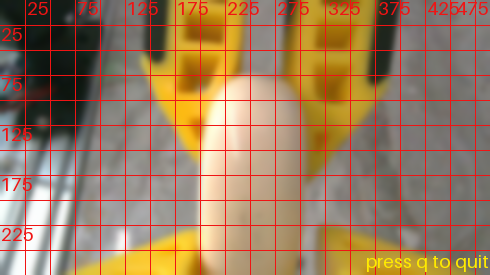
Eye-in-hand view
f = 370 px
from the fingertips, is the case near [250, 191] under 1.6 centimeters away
no

